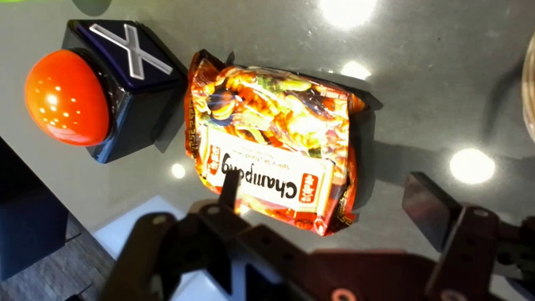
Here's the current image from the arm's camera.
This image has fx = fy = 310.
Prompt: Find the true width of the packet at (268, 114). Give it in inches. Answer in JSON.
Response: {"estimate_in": 6.2}

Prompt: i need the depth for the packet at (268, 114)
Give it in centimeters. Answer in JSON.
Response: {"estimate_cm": 24.2}

